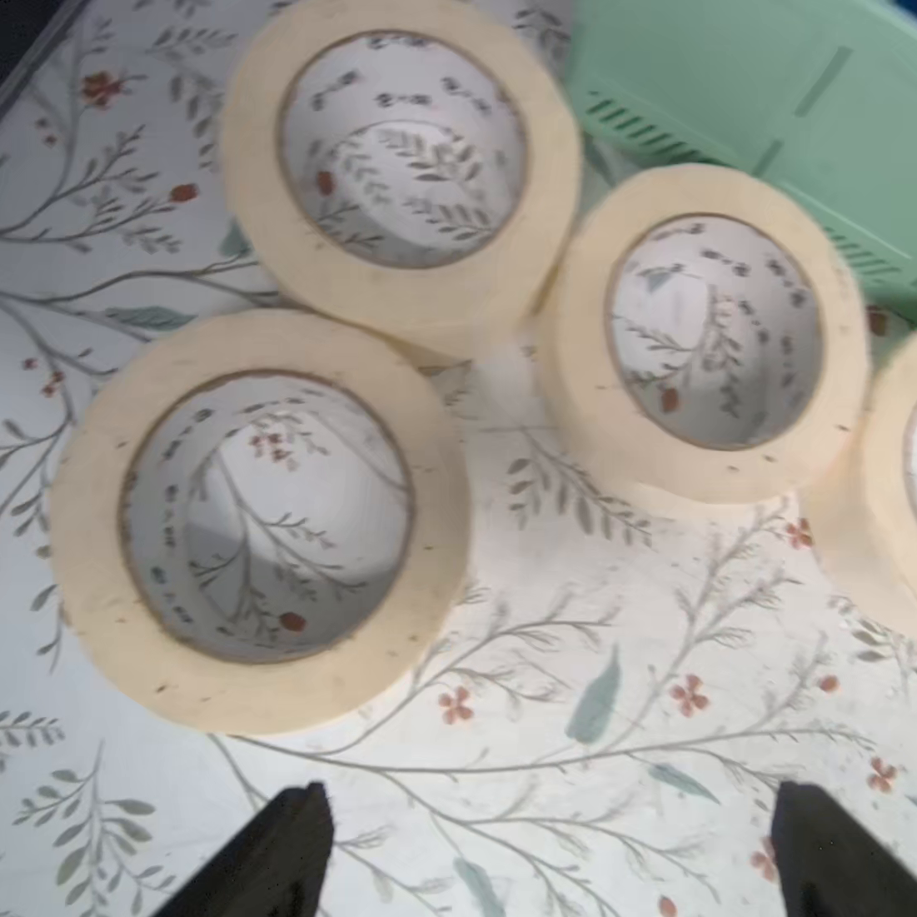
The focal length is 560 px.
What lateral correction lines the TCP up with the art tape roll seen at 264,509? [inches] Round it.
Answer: About 4 in left.
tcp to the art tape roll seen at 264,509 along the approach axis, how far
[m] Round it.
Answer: Looks like 0.11 m.
